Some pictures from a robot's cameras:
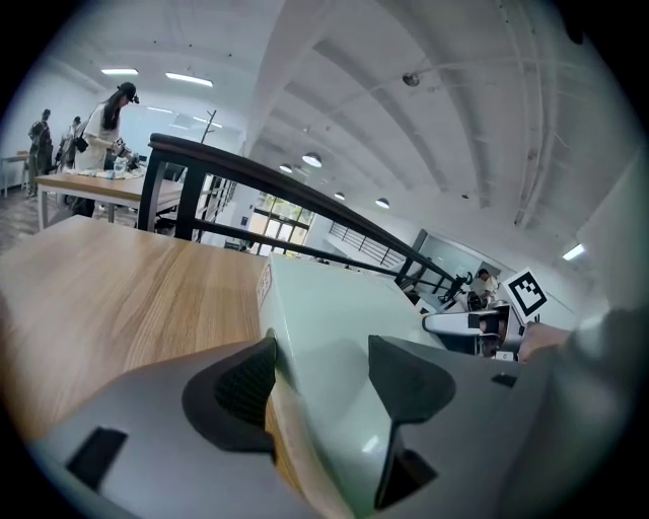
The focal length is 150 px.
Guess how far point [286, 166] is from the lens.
555.0 cm
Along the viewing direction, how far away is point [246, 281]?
31.9 cm
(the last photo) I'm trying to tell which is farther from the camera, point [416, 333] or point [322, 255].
Point [322, 255]
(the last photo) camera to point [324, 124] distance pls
362.1 cm
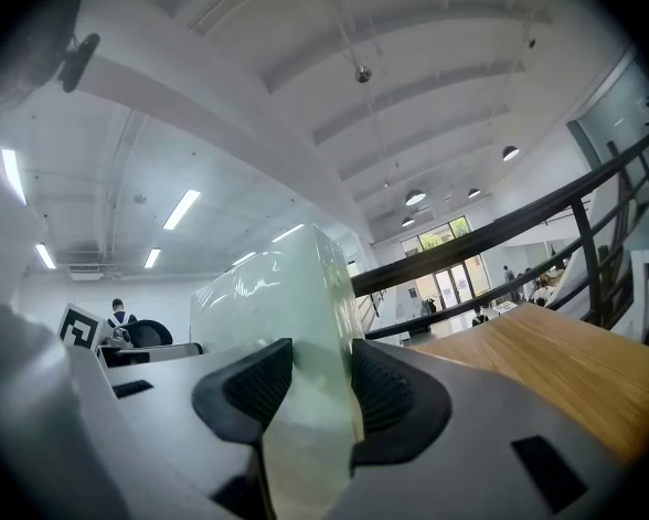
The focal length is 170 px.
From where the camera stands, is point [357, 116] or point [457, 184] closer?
Point [357, 116]
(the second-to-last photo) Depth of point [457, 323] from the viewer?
16.0 cm
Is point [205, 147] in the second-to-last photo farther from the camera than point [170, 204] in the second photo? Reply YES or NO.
NO
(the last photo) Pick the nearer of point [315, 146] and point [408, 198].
Point [315, 146]
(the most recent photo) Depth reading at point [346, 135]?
301.3 cm
